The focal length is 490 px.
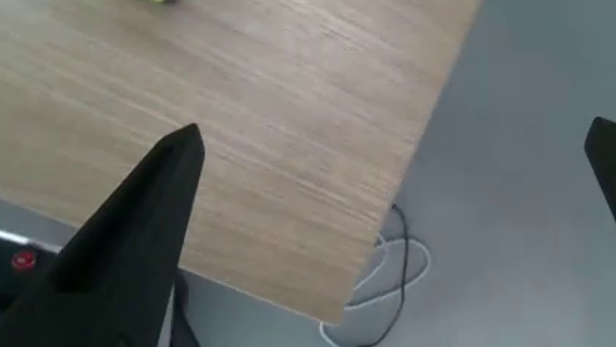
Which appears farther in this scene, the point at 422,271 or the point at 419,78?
the point at 422,271

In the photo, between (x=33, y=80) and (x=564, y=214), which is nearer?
(x=33, y=80)

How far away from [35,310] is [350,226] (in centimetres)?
22.0

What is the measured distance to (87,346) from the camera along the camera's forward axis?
0.230 ft

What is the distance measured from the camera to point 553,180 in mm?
1053

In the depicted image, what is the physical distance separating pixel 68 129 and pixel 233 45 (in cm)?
9.9

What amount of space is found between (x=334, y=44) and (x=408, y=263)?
81.2cm

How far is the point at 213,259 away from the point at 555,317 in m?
1.02

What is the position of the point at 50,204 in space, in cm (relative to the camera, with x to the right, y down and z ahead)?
(-13.5, 1.6, 27.0)

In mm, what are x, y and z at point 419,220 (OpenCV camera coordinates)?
(237, 100, 1019)

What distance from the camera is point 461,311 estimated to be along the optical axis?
1027 mm

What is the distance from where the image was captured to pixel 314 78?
0.927ft

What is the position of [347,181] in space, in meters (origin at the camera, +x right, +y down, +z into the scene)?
(0.024, 0.005, 0.284)

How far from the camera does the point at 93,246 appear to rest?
3.36 inches

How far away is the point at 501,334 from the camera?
103.7 cm

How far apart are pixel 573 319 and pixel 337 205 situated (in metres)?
1.01

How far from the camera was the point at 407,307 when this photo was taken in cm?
101.5

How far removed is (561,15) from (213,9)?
1012 mm

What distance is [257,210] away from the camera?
279 mm

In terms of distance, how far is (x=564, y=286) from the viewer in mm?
1052
